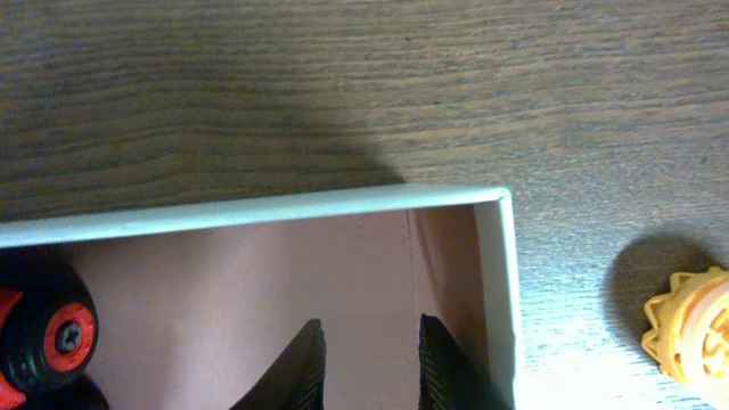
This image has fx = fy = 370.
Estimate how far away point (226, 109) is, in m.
0.14
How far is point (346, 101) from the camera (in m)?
0.14
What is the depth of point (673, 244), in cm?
15.1
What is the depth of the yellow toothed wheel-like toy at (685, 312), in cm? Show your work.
Physical span ≈ 4.4 cm
Opposite edges: (685, 272), (685, 386)
Apparent span = 386 - 272 = 114 px
Distance = focal length · physical span / apparent span = 370 · 4.4 / 114 = 14.3 cm
